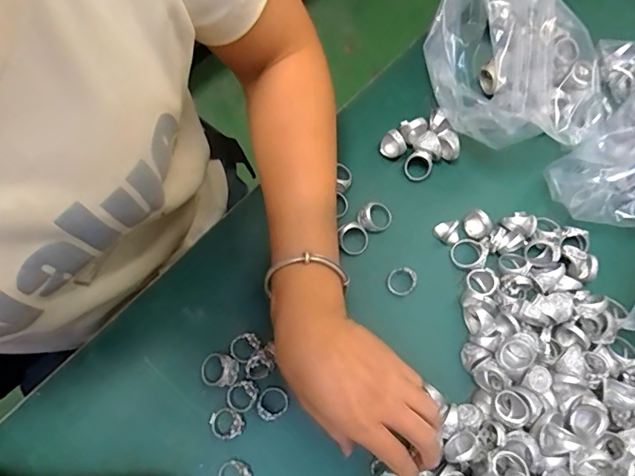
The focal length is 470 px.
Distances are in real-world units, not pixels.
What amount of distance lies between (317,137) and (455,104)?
0.520 feet

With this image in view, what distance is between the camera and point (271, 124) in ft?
1.141

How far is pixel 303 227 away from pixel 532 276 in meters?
0.200

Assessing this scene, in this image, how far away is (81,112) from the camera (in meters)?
0.214

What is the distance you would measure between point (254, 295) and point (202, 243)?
64 mm

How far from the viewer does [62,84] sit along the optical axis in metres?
0.205

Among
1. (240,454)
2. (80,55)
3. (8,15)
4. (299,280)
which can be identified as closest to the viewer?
(8,15)

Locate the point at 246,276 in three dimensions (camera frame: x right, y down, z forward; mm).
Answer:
(-59, 32, 392)

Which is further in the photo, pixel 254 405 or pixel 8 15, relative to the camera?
pixel 254 405

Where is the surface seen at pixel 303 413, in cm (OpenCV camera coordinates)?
(-1.1, 13.7, 36.5)

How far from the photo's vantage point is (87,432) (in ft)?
1.151

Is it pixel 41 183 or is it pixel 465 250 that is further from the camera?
pixel 465 250

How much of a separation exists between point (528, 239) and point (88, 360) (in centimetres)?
37.3

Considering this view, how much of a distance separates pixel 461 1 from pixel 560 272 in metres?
0.250

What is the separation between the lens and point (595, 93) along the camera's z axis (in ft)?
1.417

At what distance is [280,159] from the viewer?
34.4cm

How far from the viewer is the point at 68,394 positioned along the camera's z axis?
36.0 centimetres

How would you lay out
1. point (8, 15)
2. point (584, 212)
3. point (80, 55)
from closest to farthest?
point (8, 15) < point (80, 55) < point (584, 212)

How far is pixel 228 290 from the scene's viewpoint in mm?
389

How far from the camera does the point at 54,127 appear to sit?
21.0 centimetres

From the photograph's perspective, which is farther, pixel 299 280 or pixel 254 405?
pixel 254 405

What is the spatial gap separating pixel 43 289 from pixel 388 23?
4.492ft

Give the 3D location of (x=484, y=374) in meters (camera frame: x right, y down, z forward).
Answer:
(0.132, 0.108, 0.371)
